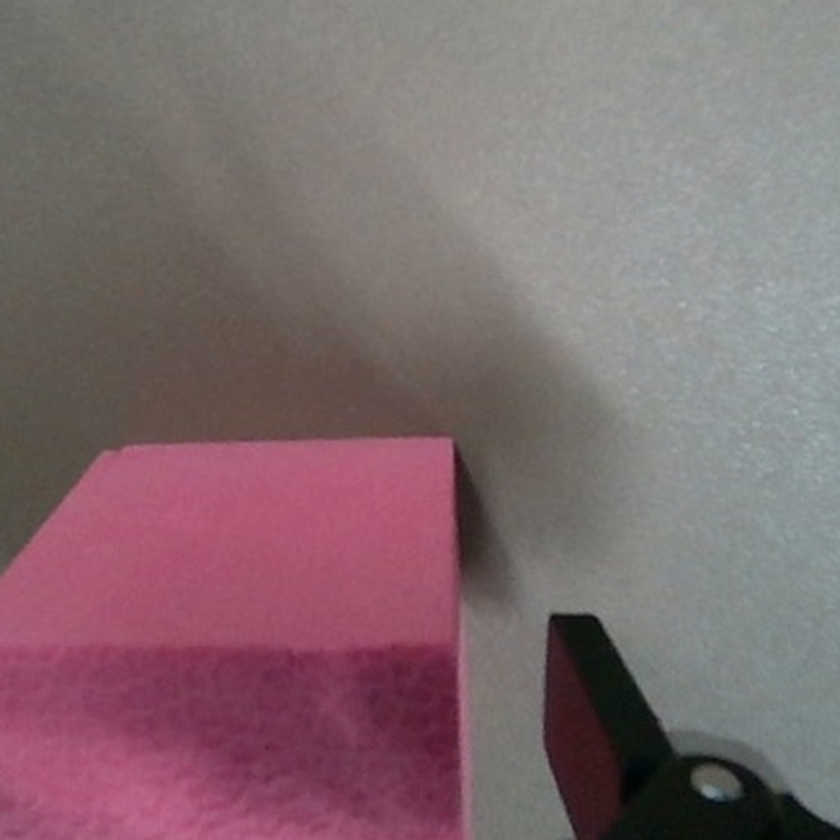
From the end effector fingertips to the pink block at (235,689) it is 6 cm.
